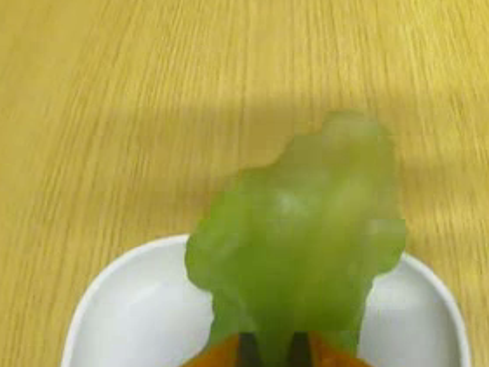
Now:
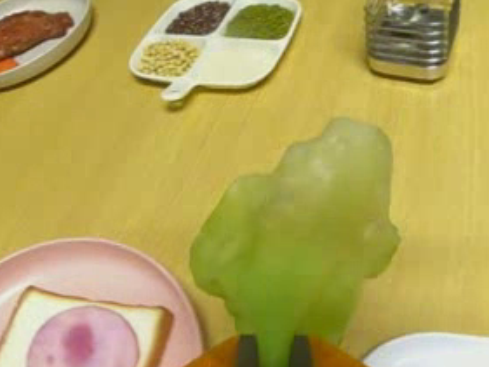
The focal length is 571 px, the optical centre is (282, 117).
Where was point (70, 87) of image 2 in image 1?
out of view
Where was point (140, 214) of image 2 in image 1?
out of view
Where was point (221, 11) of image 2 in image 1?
out of view
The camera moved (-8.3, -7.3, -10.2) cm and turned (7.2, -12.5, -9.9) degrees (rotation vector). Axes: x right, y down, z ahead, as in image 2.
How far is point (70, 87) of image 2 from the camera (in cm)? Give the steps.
In image 1: out of view, so can't triangulate
Depth by eye ≈ 56.5 cm
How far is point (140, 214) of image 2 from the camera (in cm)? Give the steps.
In image 1: out of view, so can't triangulate
Depth by eye ≈ 41.3 cm
